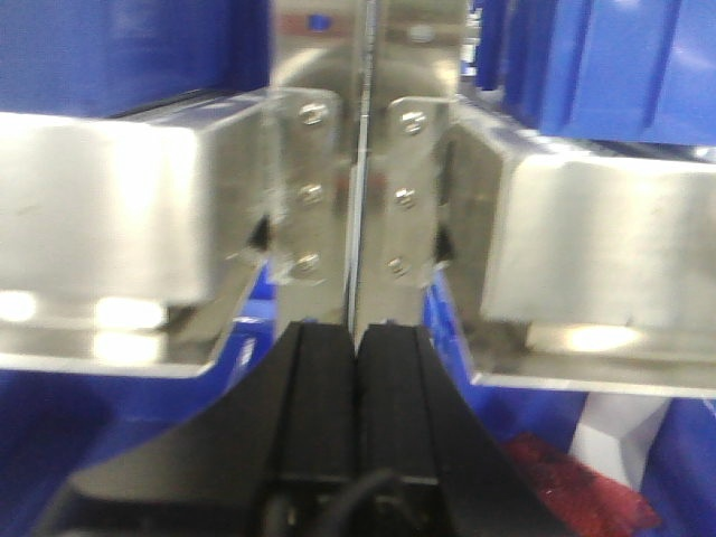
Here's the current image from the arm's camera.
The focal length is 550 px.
Operator: Compared with the surface at [140, 223], is the surface at [414, 473] farther from the camera?
1: No
2: Yes
Robot: 1
Operator: What distance is the surface at [265, 165] from the camera at?
1: 0.164 m
2: 0.081 m
3: 0.332 m
Robot: 3
Operator: camera to the surface at [533, 453] longer than camera to the surface at [258, 399]?
1: Yes
2: No
Robot: 1
